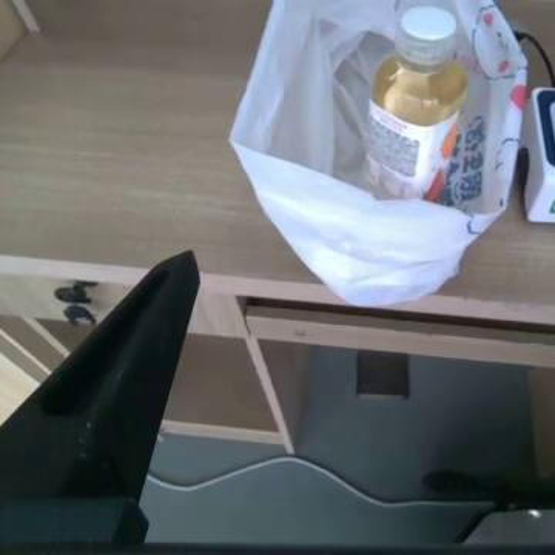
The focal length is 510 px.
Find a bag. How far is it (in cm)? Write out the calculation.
Location: (381, 247)
Opposite edges: (236, 152), (515, 152)
Span in the image = 515 - 236 = 279 px
True span ≈ 21.1 cm
Depth = focal length × true span / span in the image = 510 × 21.1 / 279 = 38.6 cm
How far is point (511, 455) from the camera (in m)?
1.021
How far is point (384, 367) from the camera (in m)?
1.110
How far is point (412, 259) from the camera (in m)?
0.376
